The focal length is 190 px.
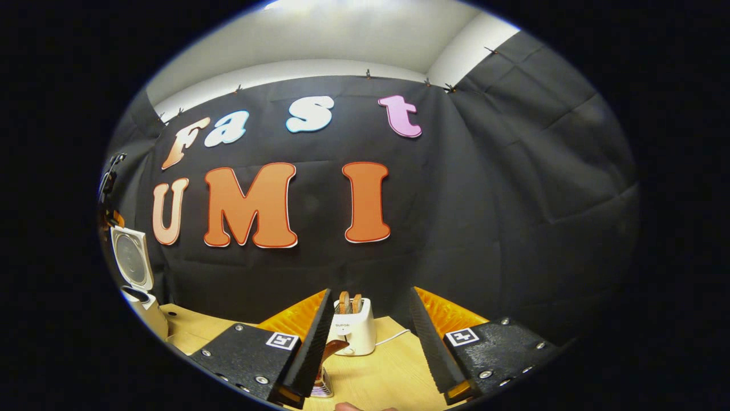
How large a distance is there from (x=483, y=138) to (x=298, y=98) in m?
0.961

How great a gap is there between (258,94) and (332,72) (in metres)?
0.510

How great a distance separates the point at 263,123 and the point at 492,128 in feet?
3.596

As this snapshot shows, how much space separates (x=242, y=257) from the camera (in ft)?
1.622

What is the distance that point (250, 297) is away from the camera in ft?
1.592

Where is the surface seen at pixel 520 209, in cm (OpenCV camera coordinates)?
(60.0, -0.3, 52.5)

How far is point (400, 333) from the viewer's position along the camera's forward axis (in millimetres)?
470

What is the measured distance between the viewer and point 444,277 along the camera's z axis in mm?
567

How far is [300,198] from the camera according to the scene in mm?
575

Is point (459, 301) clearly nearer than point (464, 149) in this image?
Yes

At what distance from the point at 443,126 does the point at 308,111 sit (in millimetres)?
663

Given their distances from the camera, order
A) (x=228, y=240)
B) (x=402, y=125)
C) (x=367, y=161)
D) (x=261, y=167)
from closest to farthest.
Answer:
(x=228, y=240) → (x=261, y=167) → (x=367, y=161) → (x=402, y=125)

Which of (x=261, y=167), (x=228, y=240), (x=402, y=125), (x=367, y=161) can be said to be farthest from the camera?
(x=402, y=125)

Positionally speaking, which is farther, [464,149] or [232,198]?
[464,149]

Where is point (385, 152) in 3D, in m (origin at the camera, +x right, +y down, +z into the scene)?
(0.073, -0.260, 0.701)

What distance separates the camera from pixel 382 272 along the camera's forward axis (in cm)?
62.3

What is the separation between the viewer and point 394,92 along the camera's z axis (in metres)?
0.842

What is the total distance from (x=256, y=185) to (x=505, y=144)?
105.3 centimetres

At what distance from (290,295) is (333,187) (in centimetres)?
45.9

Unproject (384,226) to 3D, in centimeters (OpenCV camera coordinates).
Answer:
(6.0, 6.6, 64.1)

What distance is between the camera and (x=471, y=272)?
1.768 ft

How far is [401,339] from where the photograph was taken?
0.429 m
